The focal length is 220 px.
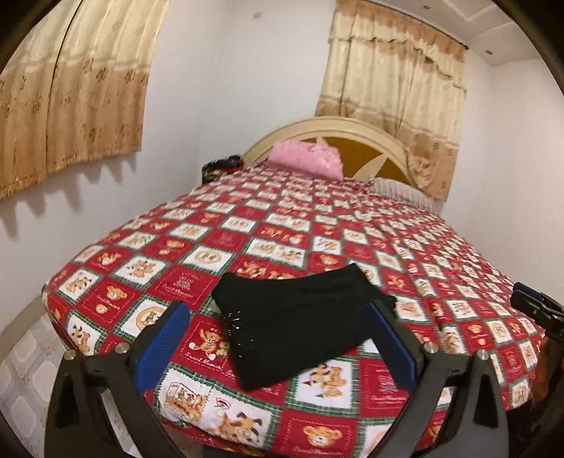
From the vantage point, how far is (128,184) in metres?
1.171

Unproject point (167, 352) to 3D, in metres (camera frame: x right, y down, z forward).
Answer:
(-0.048, 0.050, 0.079)

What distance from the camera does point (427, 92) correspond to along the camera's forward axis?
1264 mm

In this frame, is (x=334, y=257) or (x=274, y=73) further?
(x=274, y=73)

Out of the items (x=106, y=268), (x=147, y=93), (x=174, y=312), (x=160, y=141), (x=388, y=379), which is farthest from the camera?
(x=160, y=141)

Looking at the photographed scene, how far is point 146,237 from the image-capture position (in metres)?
0.442

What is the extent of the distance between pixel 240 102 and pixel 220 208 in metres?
1.597

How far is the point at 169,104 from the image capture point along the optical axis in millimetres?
1268

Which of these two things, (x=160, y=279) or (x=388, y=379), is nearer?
(x=388, y=379)

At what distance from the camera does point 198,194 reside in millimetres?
799

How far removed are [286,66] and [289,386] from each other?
2.182 meters

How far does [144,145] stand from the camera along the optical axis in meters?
1.207

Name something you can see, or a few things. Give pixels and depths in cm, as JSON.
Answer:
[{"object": "pink pillow", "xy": [306, 158], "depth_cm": 144.4}, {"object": "cream headboard", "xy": [338, 130], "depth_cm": 163.3}, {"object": "black pants", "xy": [296, 317], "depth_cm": 28.6}, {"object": "red patchwork bedspread", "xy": [317, 229], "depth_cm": 63.4}]

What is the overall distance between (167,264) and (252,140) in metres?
1.769

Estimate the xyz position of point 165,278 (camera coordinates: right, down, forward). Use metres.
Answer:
(-0.191, 0.066, 0.336)

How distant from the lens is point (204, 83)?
157.4 cm

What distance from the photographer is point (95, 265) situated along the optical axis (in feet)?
1.035

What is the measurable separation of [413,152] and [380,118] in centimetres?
43.0
